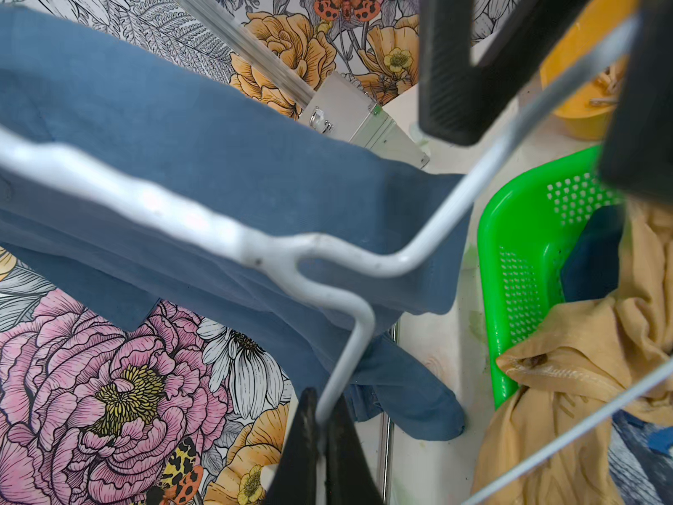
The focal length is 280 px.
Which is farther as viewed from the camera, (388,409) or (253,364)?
(253,364)

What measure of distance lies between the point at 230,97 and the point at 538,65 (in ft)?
0.34

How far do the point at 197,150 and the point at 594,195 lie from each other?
38.2cm

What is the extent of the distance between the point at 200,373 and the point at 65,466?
0.639 ft

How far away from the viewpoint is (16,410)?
35.6 centimetres

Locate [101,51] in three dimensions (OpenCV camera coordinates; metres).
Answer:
(-0.082, -0.065, 0.093)

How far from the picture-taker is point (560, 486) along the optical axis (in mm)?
204

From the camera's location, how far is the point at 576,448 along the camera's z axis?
0.675 feet

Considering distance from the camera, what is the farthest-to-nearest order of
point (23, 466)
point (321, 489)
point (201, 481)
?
1. point (201, 481)
2. point (23, 466)
3. point (321, 489)

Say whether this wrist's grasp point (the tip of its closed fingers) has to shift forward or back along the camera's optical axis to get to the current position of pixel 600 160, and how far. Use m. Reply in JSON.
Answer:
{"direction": "back", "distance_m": 0.055}

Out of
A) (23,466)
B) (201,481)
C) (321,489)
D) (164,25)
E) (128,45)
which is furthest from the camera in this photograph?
(164,25)

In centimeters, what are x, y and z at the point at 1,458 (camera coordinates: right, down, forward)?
(-42.0, 24.2, 34.3)

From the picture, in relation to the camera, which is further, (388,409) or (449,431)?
(388,409)

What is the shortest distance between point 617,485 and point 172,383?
55.0 cm

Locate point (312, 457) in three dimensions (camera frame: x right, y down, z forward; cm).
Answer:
(-0.6, 4.4, 6.7)

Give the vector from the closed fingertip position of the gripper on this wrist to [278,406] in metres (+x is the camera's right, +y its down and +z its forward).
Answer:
(-0.123, 0.262, 0.519)

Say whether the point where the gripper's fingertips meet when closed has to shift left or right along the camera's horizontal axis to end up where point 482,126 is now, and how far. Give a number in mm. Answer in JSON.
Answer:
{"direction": "right", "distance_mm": 39}

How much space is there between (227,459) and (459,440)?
414 mm

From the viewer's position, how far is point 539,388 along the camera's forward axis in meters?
0.24

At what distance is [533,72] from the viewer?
0.217ft

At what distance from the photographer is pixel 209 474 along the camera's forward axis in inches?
19.77

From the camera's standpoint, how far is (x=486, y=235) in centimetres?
32.5

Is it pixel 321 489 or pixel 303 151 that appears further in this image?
pixel 303 151

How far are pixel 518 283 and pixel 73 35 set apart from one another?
39.2cm

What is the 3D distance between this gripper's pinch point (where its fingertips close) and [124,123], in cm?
11.6

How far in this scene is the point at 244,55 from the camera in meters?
0.67

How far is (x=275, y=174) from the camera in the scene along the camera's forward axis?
0.393 ft
